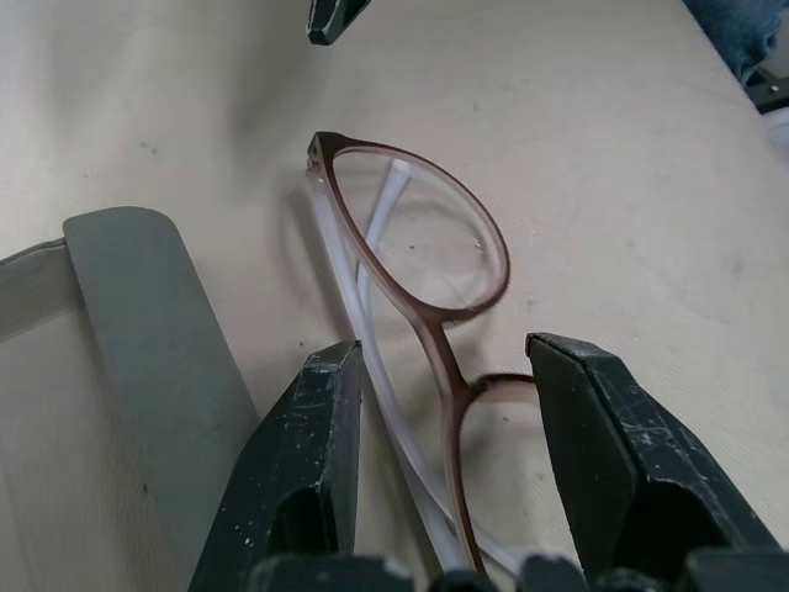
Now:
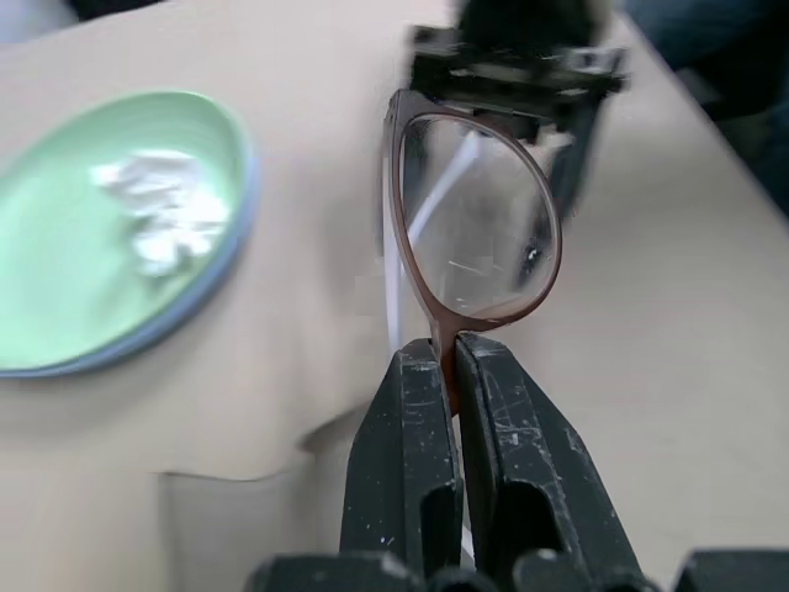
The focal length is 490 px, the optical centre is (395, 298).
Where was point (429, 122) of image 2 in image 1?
moved
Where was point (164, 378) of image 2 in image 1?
out of view
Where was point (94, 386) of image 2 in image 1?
out of view
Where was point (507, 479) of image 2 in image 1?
on the gripper
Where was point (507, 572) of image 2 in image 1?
on the gripper
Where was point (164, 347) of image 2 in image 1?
out of view
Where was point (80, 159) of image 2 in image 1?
out of view
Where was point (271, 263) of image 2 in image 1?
out of view
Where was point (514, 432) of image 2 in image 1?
on the gripper
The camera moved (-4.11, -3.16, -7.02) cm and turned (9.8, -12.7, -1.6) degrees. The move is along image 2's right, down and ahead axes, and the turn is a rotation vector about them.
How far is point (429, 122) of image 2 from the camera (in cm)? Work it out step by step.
Match in image 1: it moved, so can't triangulate
Estimated depth: about 14.6 cm
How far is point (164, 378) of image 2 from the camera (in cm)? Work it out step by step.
Match in image 1: out of view, so can't triangulate
Estimated depth: about 23.4 cm
